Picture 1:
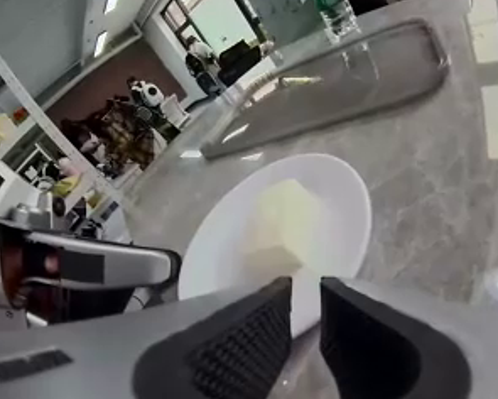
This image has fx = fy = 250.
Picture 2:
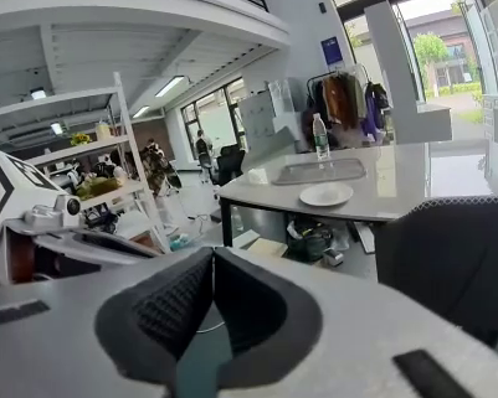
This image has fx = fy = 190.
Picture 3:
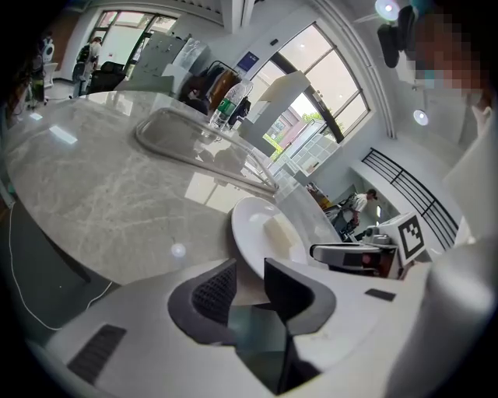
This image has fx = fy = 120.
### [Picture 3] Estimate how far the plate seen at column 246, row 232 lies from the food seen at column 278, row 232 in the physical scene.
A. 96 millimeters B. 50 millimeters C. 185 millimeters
B. 50 millimeters

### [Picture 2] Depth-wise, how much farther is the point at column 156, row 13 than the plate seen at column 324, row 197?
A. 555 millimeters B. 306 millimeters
A. 555 millimeters

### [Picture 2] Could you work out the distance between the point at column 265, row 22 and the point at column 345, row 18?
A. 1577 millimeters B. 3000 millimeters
A. 1577 millimeters

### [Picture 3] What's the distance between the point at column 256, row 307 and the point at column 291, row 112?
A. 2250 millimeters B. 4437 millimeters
B. 4437 millimeters

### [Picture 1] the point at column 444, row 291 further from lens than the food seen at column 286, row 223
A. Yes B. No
B. No

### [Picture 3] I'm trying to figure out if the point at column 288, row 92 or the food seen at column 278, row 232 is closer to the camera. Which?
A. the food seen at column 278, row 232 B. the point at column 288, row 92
A. the food seen at column 278, row 232

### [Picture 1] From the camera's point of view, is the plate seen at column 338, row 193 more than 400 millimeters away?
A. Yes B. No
B. No

